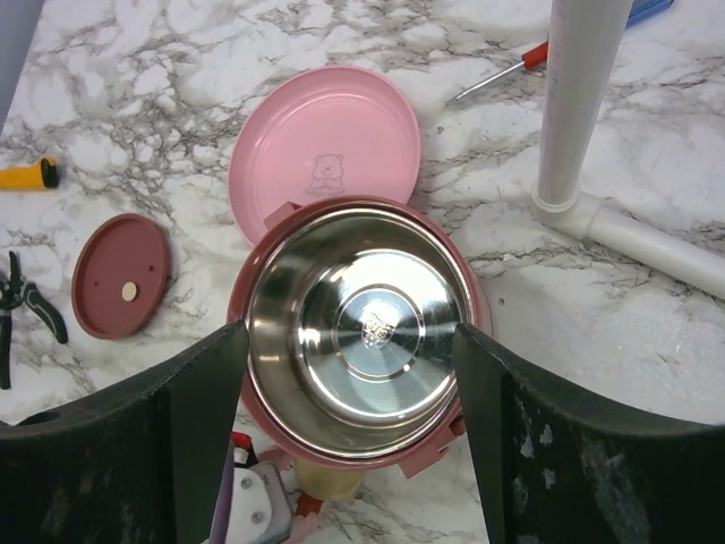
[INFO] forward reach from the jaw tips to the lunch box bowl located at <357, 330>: 79 millimeters.
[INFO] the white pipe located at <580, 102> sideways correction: Right: 100 millimeters.
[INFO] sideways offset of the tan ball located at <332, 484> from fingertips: Left: 20 millimeters.
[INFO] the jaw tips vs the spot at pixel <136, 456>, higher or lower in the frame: Higher.
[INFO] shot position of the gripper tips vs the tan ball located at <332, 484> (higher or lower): Higher.
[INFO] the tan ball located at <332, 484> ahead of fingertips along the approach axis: 15 millimeters.
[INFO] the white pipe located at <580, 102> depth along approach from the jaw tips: 99 millimeters.
